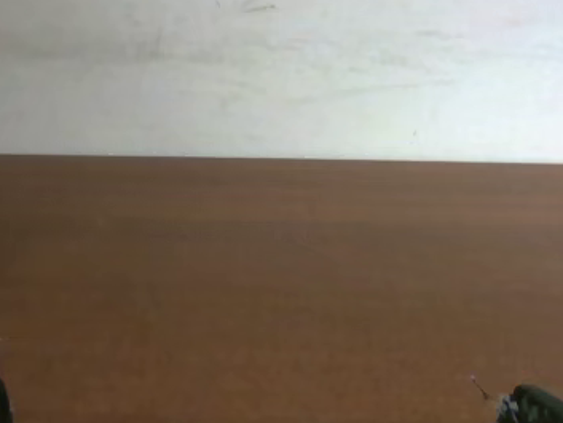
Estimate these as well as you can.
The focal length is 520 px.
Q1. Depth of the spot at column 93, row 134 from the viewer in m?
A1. That's 0.636 m.

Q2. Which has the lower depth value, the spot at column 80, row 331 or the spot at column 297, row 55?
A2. Going with the spot at column 80, row 331.

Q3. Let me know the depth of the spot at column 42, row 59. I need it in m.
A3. Close to 0.594 m.

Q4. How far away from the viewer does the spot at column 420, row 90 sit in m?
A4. Close to 0.595 m.

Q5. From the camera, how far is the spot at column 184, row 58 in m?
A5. The camera is 0.588 m from the spot at column 184, row 58.

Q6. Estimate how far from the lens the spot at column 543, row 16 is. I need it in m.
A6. It's 0.552 m away.

